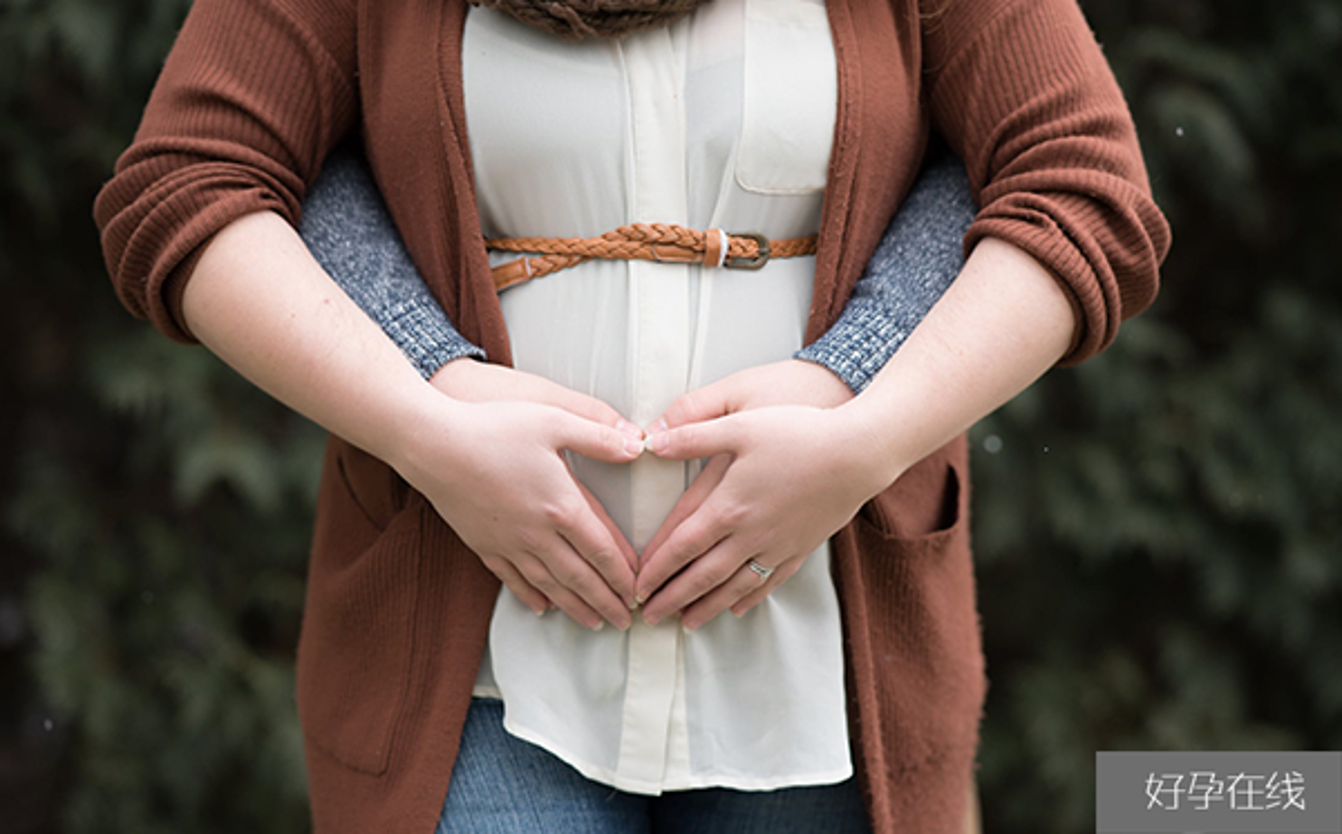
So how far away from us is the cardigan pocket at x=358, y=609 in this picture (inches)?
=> 39.2 in
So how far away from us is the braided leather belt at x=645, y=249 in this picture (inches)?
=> 37.0 in
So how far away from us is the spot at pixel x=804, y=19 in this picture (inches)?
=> 37.3 in
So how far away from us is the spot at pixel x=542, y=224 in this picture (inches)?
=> 37.7 in
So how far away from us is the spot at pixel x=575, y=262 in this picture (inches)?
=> 37.5 in
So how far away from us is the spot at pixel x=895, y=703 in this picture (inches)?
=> 38.9 in
